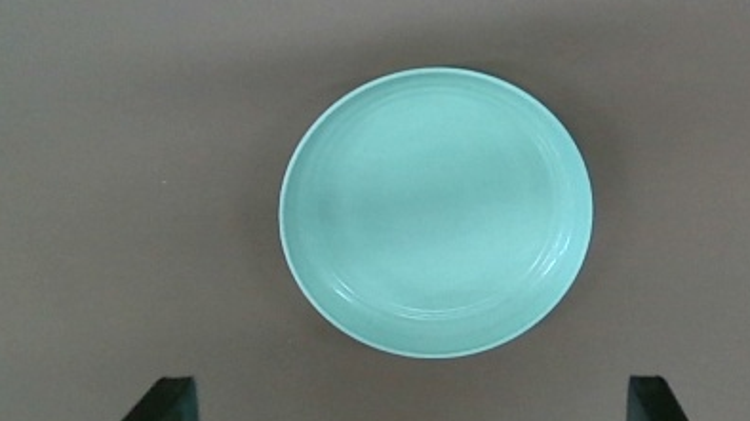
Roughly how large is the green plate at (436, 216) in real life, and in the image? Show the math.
Physical span ~ 19.5 cm
Edge pixels: (280, 213), (591, 213)
Span in the image = 591 - 280 = 311 px
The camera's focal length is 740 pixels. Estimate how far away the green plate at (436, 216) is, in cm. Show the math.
Depth = focal length * physical span / span in the image = 740 * 19.5 / 311 = 46.4 cm
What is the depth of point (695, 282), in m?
0.516
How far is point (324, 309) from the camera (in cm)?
47.4
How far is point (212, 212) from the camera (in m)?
0.478
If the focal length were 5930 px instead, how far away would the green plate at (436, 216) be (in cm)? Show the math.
Depth = focal length * physical span / span in the image = 5930 * 19.5 / 311 = 371.8 cm
